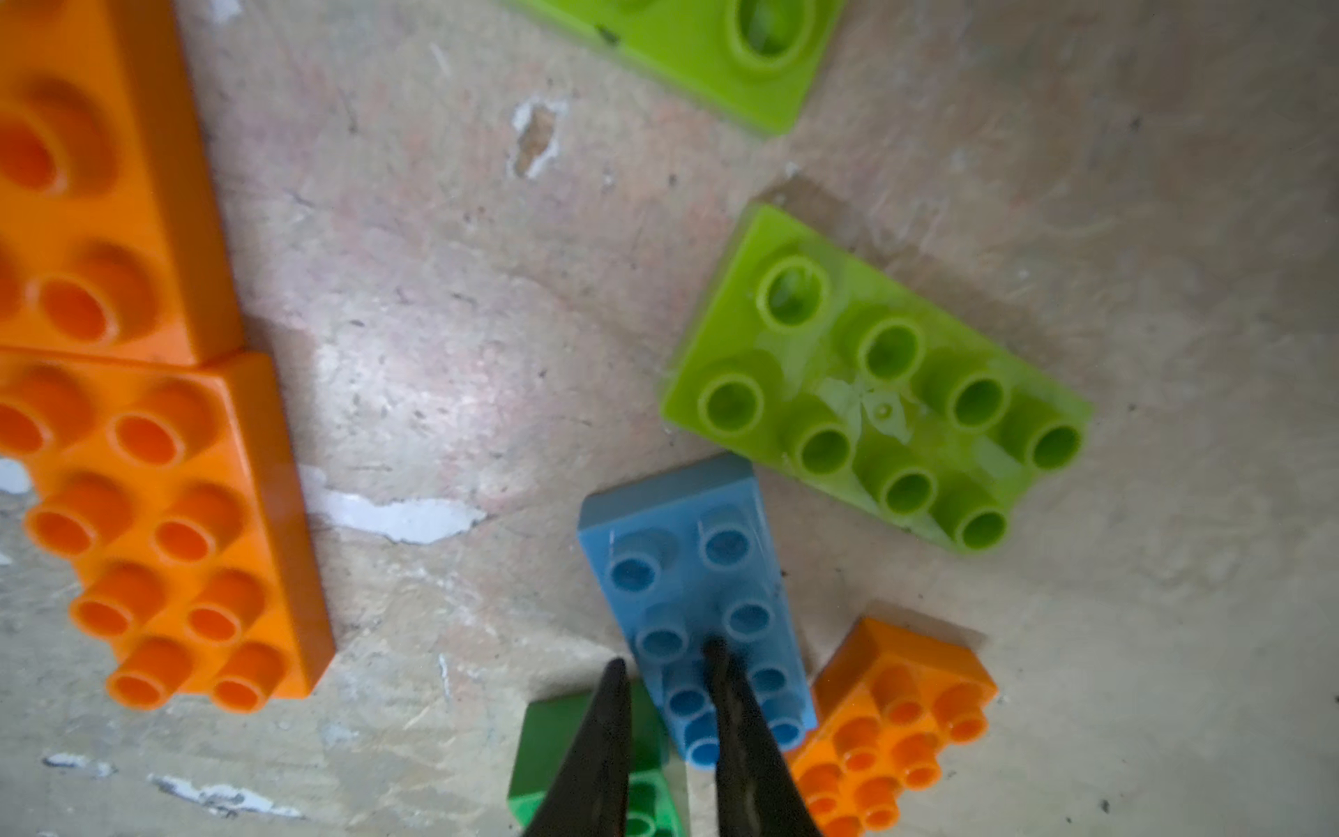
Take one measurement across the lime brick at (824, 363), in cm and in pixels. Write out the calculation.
Real size: about 6.0 cm
Edges: (703, 305), (1049, 473)
Size in pixels = sqrt((1049 - 703)^2 + (473 - 305)^2) = 385 px
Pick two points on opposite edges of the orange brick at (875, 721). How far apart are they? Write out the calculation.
Real size: about 3.4 cm
Edges: (823, 670), (937, 781)
Size in pixels = sqrt((937 - 823)^2 + (781 - 670)^2) = 159 px
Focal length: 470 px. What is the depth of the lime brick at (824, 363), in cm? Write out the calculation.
Distance = focal length * real size / size in pixels = 470 * 6.0 / 385 = 7.3 cm
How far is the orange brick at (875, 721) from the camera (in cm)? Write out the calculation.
Distance = focal length * real size / size in pixels = 470 * 3.4 / 159 = 10.1 cm
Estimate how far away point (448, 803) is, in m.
0.124
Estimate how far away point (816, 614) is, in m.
0.104
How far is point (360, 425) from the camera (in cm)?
8.0
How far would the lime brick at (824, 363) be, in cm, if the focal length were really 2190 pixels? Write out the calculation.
Distance = focal length * real size / size in pixels = 2190 * 6.0 / 385 = 34.1 cm
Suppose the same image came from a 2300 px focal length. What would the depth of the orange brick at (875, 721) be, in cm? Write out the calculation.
Distance = focal length * real size / size in pixels = 2300 * 3.4 / 159 = 49.2 cm
